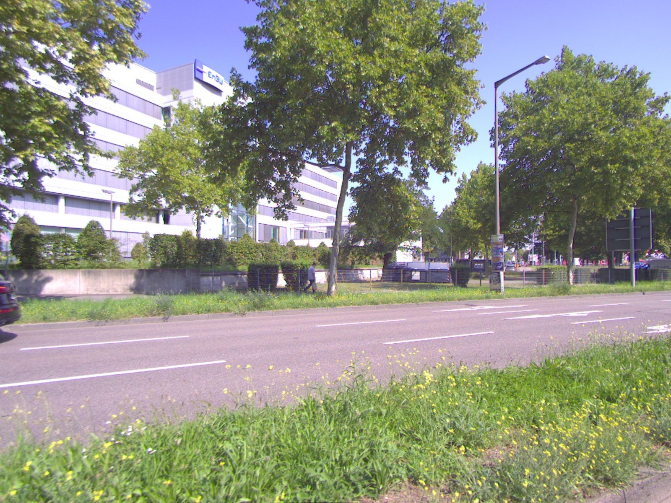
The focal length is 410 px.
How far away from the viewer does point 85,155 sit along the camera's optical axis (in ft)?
39.6

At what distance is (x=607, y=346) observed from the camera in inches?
210

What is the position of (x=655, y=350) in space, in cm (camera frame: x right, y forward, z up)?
(409, 540, -122)

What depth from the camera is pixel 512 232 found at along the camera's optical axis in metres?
50.8

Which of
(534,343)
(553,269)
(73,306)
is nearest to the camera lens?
(534,343)

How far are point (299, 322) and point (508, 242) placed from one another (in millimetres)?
47081

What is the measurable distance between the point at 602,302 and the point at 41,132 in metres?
19.0

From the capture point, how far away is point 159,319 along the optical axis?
11.0 m

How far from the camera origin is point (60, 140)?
37.1 ft

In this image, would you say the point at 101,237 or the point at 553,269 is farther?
the point at 553,269

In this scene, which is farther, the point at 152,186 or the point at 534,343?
the point at 152,186

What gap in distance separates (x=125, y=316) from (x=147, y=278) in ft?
36.0

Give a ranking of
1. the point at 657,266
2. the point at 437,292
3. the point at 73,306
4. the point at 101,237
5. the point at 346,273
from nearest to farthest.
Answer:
the point at 73,306
the point at 437,292
the point at 101,237
the point at 346,273
the point at 657,266

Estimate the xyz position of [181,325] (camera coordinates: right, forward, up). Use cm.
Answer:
(-374, 993, -173)

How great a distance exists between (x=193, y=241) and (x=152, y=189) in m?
12.3

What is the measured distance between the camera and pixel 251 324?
996cm

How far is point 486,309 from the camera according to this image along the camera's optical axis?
13.2 metres

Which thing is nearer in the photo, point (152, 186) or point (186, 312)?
point (186, 312)

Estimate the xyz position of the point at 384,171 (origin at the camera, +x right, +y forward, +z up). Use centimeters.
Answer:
(212, 1797, 332)

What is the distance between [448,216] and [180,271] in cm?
4401

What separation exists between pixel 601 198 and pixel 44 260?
102ft

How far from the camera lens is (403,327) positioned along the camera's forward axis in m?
9.45

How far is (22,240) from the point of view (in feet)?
61.1
